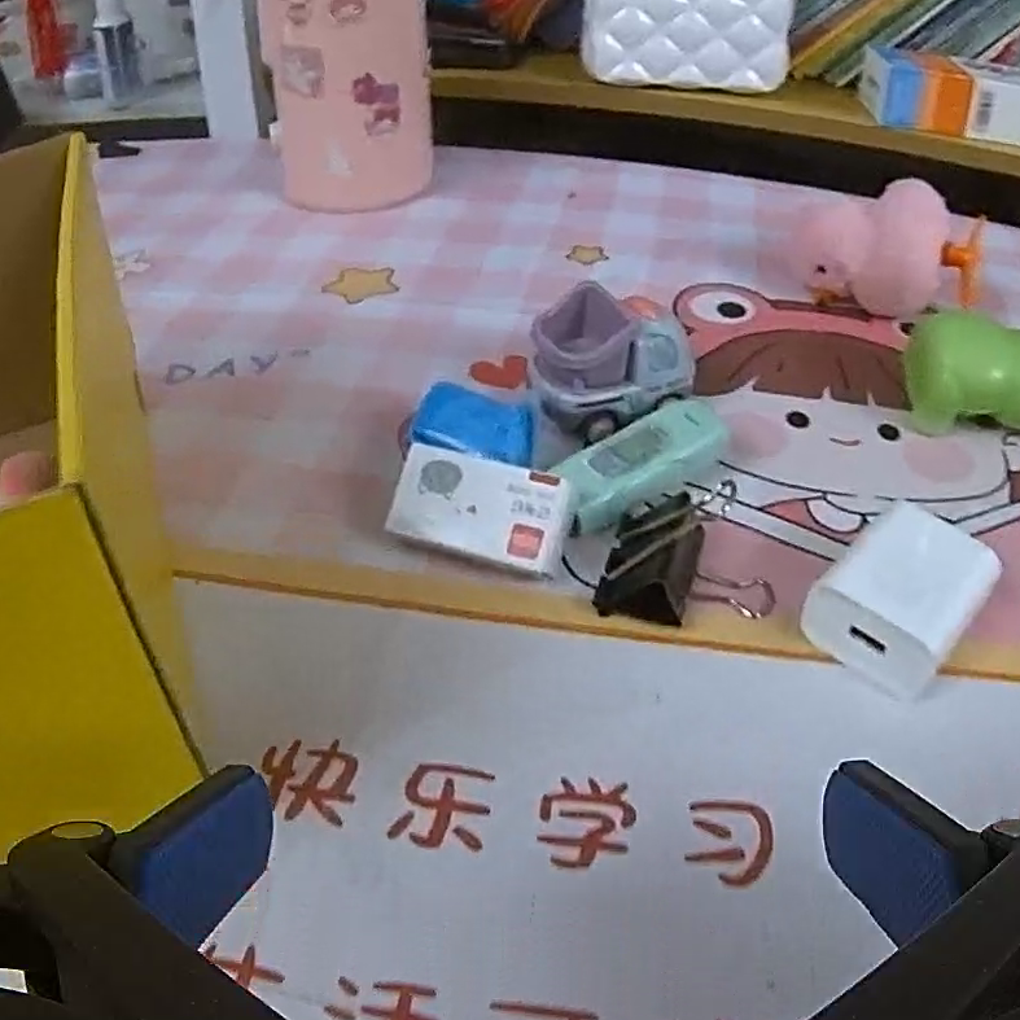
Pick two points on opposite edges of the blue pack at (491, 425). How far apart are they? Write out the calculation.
Physical size: about 4.3 cm
Edges: (414, 413), (536, 432)
Apparent size = sqrt((536 - 414)^2 + (432 - 413)^2) = 123 px
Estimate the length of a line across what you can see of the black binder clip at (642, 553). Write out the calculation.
Physical size: about 2.7 cm
Edges: (613, 545), (696, 569)
Apparent size = sqrt((696 - 613)^2 + (569 - 545)^2) = 86 px
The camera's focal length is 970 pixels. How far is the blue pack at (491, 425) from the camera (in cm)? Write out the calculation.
Distance = focal length * physical size / apparent size = 970 * 4.3 / 123 = 33.9 cm
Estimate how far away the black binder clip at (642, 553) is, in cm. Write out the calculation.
Distance = focal length * physical size / apparent size = 970 * 2.7 / 86 = 30.5 cm
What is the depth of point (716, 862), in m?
0.236
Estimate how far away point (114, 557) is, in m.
0.171
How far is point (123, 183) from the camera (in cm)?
54.6
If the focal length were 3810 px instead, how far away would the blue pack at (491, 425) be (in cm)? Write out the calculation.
Distance = focal length * physical size / apparent size = 3810 * 4.3 / 123 = 133.2 cm
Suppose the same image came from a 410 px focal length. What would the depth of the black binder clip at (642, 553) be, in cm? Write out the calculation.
Distance = focal length * physical size / apparent size = 410 * 2.7 / 86 = 12.9 cm
